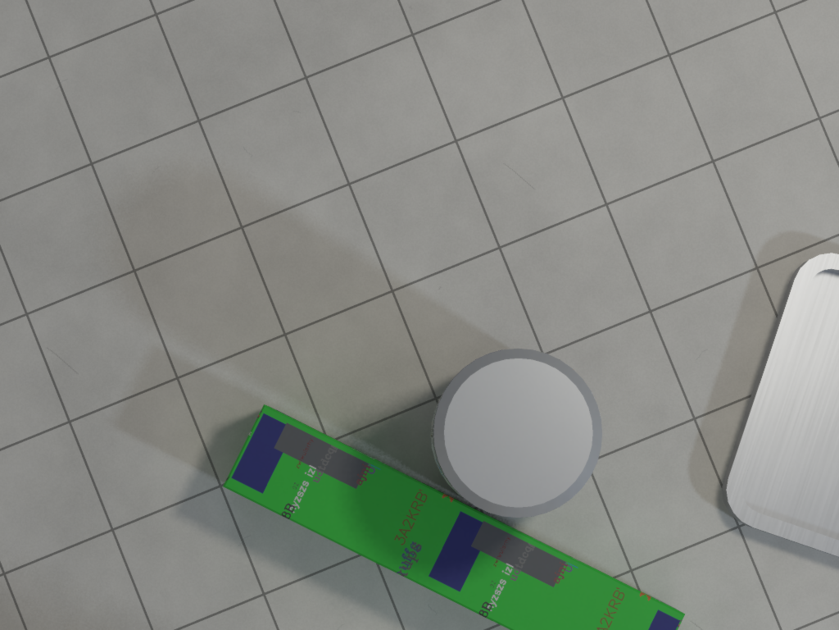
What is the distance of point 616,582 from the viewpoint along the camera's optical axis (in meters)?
1.075

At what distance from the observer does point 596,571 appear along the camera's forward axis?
107.6 centimetres

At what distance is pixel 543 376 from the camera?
1.002 meters

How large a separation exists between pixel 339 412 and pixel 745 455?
177 mm

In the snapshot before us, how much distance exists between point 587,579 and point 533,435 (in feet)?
0.333

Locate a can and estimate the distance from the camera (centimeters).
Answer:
(516, 433), 100.0 centimeters

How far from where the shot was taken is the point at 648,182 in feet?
3.703

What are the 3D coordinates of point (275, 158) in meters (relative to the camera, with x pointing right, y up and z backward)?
(-0.063, 0.069, -1.128)

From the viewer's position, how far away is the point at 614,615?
1.075m

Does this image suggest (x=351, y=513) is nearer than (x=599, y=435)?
No

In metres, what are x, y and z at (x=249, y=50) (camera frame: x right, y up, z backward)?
(-0.075, 0.116, -1.131)

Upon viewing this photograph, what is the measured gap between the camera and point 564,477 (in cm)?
99.9

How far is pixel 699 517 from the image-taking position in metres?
1.121

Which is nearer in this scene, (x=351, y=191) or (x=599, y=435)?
(x=599, y=435)

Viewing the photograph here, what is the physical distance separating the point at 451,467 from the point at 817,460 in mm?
200

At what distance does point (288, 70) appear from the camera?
1130mm

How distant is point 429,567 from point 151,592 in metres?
0.129
